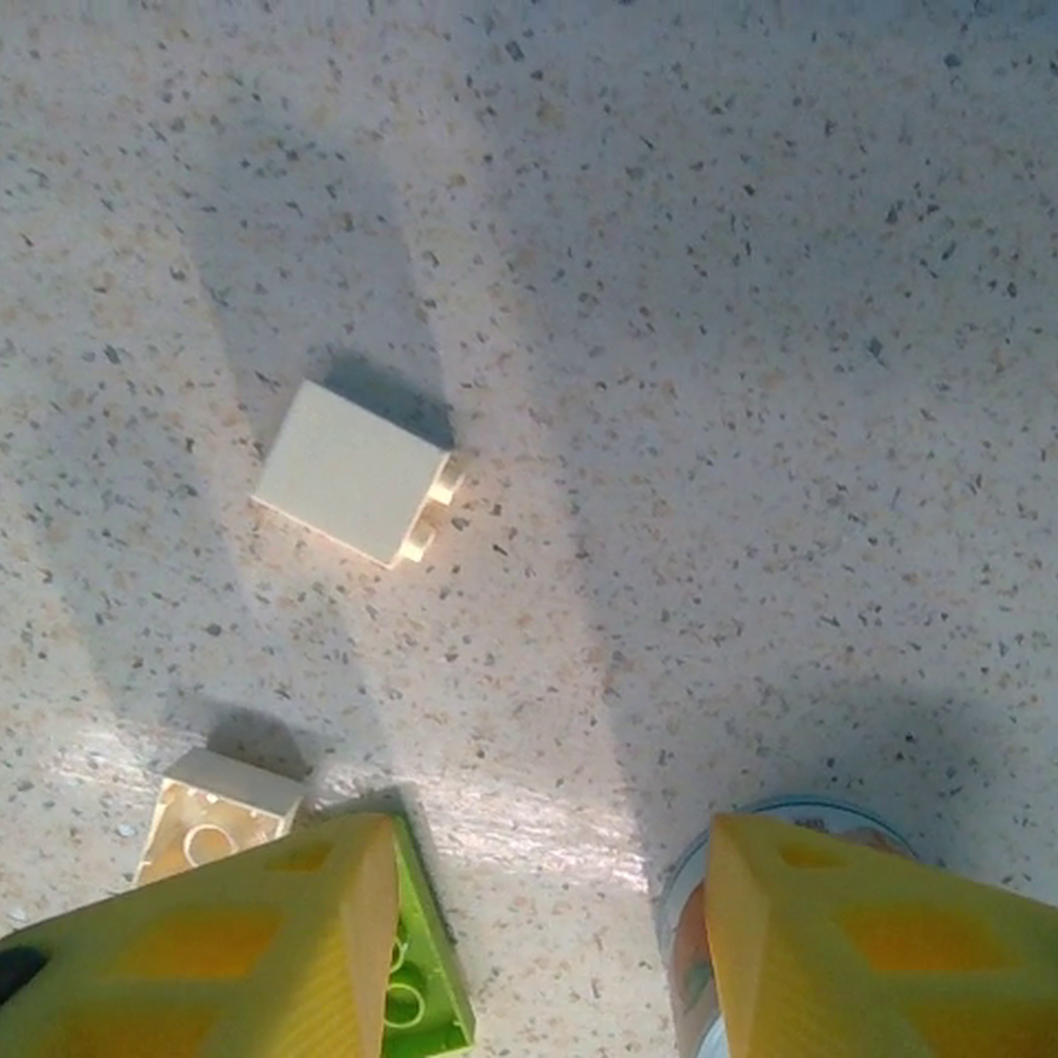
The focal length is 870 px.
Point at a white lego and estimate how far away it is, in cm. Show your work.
Pixel: (353, 472)
Endpoints: (329, 538), (387, 420)
Size in pixels = √((387 - 329)² + (538 - 420)²) = 131 px
Physical size ≈ 3.1 cm
Depth = focal length · physical size / size in pixels = 870 · 3.1 / 131 = 20.6 cm
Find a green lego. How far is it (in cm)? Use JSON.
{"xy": [419, 970], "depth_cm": 22.6}
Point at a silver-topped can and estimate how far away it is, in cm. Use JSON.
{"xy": [691, 953], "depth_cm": 19.7}
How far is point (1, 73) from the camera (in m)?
0.208
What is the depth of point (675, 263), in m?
0.208
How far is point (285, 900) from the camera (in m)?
0.071
